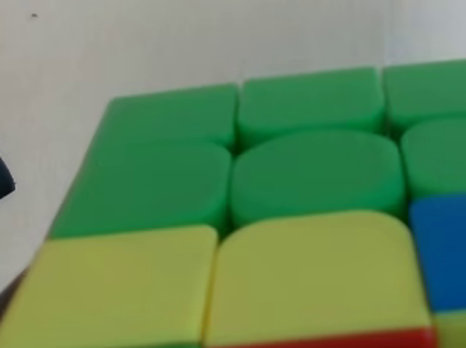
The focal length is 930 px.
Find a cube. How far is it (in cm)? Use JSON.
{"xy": [320, 172], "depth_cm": 9.9}
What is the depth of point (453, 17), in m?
0.474
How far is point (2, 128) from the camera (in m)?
0.334
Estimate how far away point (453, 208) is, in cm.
8.8
